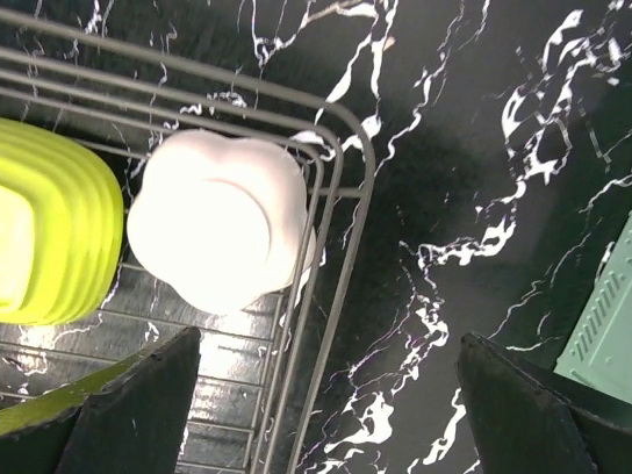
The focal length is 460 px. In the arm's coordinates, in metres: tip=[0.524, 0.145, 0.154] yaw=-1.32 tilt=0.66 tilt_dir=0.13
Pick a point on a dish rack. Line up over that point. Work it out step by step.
Dish rack: at (58, 63)
Going straight down, the gripper lands at: (308, 279)
Offset right in the image ≈ -0.122 m
Offset up in the image ≈ 0.112 m
Image right, in the arm's axes = (cos(yaw), sin(yaw)) = (cos(-1.32), sin(-1.32)) = (0.248, -0.969)
Image up, in the arm's axes = (-sin(yaw), cos(yaw)) = (0.969, 0.248)
Move = offset right * image right + offset up * image up = -0.122 * (0.248, -0.969) + 0.112 * (0.969, 0.248) = (0.078, 0.146) m
New position = tip + move = (0.524, 0.145) + (0.078, 0.146) = (0.602, 0.291) m
Distance to move = sqrt(0.078^2 + 0.146^2) = 0.166 m
Lined up already (within 0.02 m)? 0.166 >= 0.02, so no
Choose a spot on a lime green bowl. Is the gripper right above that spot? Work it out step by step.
Lime green bowl: at (37, 206)
Going straight down, the gripper lands at: (308, 279)
Offset right in the image ≈ -0.118 m
Offset up in the image ≈ 0.044 m
Image right, in the arm's axes = (cos(yaw), sin(yaw)) = (cos(-1.32), sin(-1.32)) = (0.248, -0.969)
Image up, in the arm's axes = (-sin(yaw), cos(yaw)) = (0.969, 0.248)
Move = offset right * image right + offset up * image up = -0.118 * (0.248, -0.969) + 0.044 * (0.969, 0.248) = (0.013, 0.125) m
New position = tip + move = (0.524, 0.145) + (0.013, 0.125) = (0.537, 0.270) m
Distance to move = sqrt(0.013^2 + 0.125^2) = 0.126 m
Lined up (within 0.02 m)? 0.126 >= 0.02, so no
